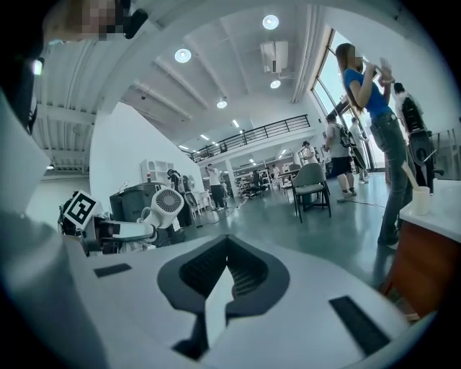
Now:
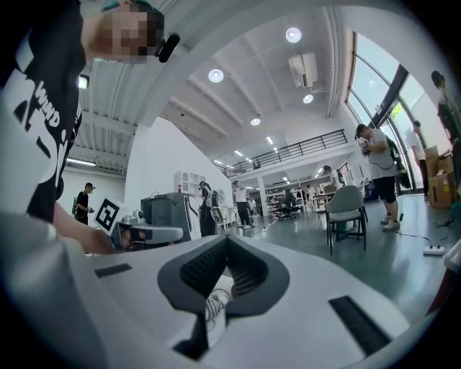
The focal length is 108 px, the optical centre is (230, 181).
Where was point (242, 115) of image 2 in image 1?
[208, 98]
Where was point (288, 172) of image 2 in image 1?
[254, 154]
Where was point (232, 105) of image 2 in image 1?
[197, 87]
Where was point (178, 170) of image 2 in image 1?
[144, 159]
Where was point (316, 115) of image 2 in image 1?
[282, 100]
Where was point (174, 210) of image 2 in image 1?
[148, 201]
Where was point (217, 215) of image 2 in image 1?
[191, 199]
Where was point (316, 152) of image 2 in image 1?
[280, 135]
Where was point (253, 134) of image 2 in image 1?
[219, 117]
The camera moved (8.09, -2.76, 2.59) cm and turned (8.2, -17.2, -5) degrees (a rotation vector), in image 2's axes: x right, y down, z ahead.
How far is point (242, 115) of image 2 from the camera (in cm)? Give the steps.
Match in image 1: (208, 98)
Lens distortion: too large to triangulate
Depth by eye ≈ 615.9 cm
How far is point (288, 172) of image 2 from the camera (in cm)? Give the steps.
Match in image 1: (254, 154)
Lens distortion: too large to triangulate
Depth by eye ≈ 592.6 cm
